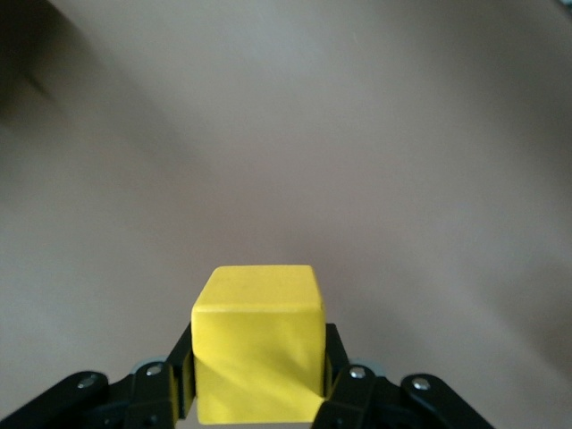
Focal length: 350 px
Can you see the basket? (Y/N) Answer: N
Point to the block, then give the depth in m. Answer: (x=259, y=353), 0.13 m
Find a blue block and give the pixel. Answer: can't see any blue block
